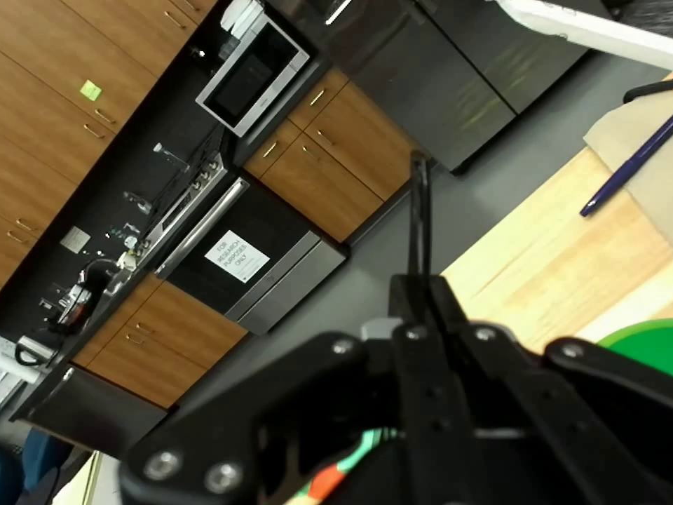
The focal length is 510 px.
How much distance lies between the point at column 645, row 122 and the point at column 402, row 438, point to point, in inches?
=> Looks like 19.6 inches.
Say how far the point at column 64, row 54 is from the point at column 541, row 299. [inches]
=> I'd say 104.9 inches.
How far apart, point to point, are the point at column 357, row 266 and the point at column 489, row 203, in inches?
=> Just about 34.5 inches.
